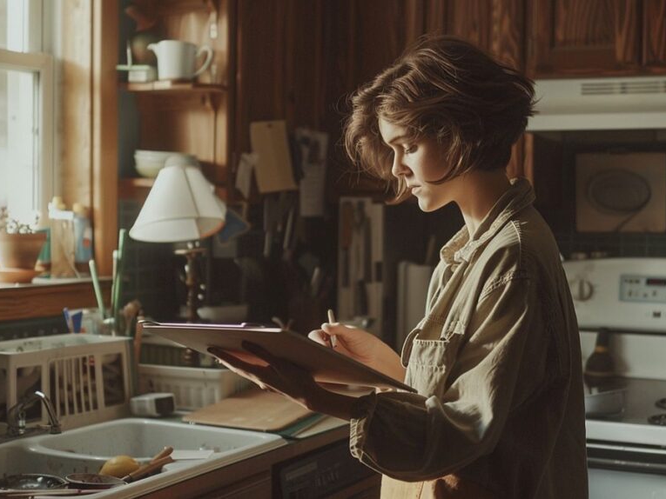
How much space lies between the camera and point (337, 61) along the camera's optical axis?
131 inches

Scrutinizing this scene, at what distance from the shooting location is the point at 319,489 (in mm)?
2323

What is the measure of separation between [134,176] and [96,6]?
46cm

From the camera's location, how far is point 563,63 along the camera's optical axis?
298cm

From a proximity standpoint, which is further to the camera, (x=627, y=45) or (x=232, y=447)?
(x=627, y=45)

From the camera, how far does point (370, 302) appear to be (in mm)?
3289

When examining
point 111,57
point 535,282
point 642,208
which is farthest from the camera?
point 642,208

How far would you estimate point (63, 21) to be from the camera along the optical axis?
2.77 m

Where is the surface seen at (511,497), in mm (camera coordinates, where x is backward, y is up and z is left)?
(-1403, -334, -240)

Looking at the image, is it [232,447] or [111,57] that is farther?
[111,57]

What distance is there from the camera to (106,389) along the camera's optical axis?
247 cm

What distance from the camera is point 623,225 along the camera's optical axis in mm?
3292

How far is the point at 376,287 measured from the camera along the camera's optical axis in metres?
3.30

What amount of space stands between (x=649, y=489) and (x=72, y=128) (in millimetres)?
1725

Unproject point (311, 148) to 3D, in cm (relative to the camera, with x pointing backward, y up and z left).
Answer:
(-327, 32, 7)

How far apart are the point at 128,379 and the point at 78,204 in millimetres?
500

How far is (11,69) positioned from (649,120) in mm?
1660

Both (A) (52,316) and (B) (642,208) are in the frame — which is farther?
(B) (642,208)

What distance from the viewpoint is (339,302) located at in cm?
328

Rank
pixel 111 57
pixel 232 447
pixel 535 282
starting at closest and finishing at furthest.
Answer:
pixel 535 282, pixel 232 447, pixel 111 57

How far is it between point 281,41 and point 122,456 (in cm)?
151

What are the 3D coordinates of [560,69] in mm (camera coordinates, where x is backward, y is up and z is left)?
(-2978, 514, -649)

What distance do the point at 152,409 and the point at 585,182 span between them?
1.63 meters
